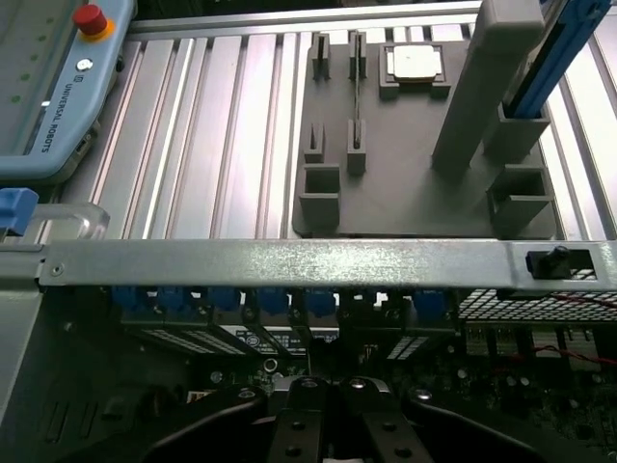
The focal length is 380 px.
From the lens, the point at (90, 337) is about 0.16 m away.
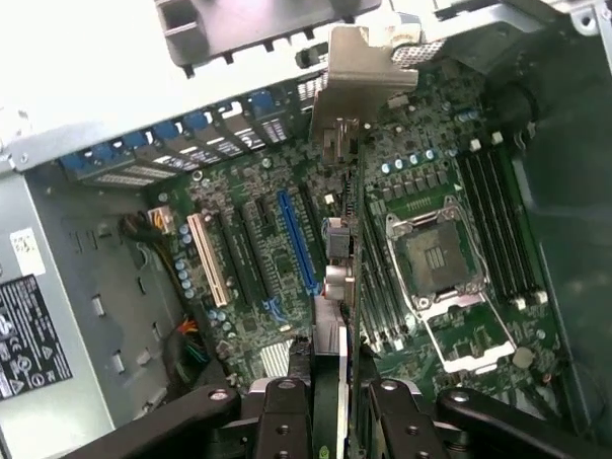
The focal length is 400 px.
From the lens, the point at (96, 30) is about 0.38 m away.
